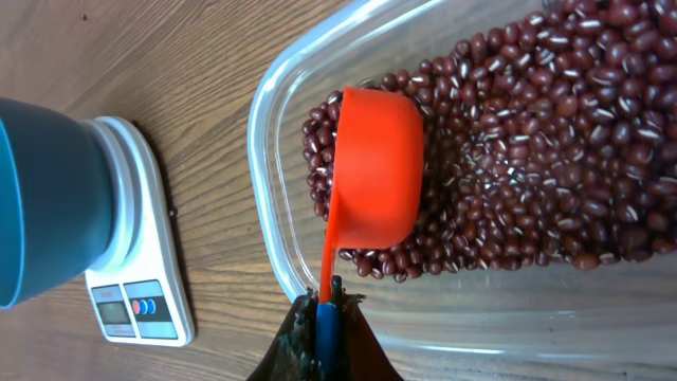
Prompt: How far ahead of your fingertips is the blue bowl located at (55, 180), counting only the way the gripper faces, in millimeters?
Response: Looks like 145 millimeters.

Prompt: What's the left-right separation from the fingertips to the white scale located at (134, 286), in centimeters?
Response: Estimate: 18.5 centimeters left.

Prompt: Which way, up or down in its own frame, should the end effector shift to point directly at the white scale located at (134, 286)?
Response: Move down.

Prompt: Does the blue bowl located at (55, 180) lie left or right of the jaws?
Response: Going by the photo, left.

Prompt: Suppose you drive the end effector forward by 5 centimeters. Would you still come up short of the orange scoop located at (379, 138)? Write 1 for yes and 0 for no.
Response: 0

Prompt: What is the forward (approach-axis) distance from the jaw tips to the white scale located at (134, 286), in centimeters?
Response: About 17.4 centimeters along the axis.

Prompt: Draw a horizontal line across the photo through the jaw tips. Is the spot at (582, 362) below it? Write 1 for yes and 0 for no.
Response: 1.

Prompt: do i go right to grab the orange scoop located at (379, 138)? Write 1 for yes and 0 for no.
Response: 1

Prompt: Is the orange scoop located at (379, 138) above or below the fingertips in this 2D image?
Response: In the 2D image, the orange scoop located at (379, 138) is above the fingertips.

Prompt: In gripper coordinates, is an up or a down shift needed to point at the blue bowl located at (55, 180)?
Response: The gripper should go down.

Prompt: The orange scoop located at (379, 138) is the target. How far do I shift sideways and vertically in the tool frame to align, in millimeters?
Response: You'd move 14 millimeters right and 40 millimeters up.

